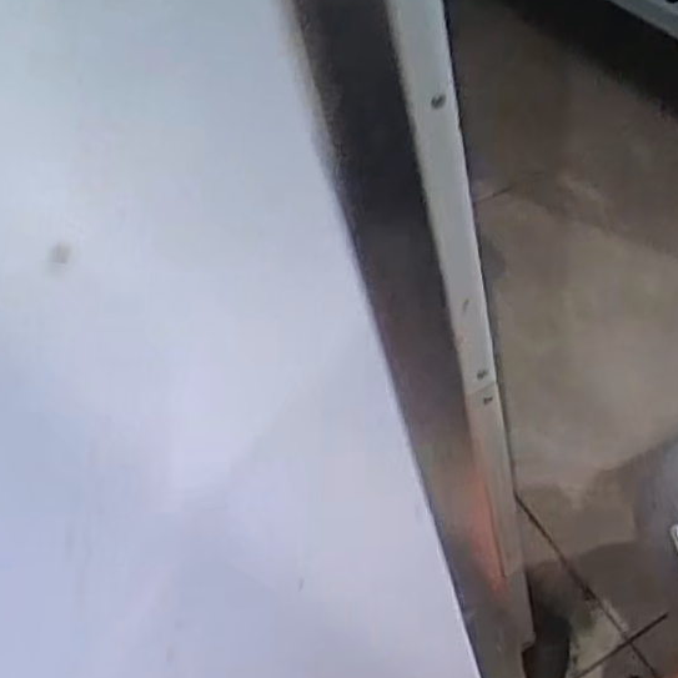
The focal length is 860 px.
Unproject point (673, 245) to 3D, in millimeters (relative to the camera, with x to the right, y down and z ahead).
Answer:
(426, -118, 1058)

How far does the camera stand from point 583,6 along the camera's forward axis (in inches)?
48.12

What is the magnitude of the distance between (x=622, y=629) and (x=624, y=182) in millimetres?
626

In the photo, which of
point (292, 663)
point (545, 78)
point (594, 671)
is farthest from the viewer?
point (545, 78)

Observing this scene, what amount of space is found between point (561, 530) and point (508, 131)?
67.7 cm

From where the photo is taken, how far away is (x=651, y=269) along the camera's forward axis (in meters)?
1.04

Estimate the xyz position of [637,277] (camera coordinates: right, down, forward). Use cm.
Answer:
(37.3, -7.6, 104.5)

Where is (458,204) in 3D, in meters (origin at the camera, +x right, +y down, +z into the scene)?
(0.060, -0.067, 0.423)

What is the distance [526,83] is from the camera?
4.223 feet

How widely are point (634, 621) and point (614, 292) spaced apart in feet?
1.35

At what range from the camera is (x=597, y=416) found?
0.94m

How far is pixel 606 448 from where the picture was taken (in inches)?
35.78

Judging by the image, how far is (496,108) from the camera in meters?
1.29

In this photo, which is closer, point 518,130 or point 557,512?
point 557,512

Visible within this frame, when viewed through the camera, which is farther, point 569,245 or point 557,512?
point 569,245

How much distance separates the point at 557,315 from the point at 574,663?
1.369 ft

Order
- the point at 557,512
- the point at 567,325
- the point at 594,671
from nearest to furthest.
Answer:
the point at 594,671, the point at 557,512, the point at 567,325

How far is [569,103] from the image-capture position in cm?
128.4

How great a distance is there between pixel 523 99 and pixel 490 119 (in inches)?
2.39

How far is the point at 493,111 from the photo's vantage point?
1.29m

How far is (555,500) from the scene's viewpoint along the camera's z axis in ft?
2.90

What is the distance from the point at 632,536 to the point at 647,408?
0.15m

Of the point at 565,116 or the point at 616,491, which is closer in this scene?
the point at 616,491
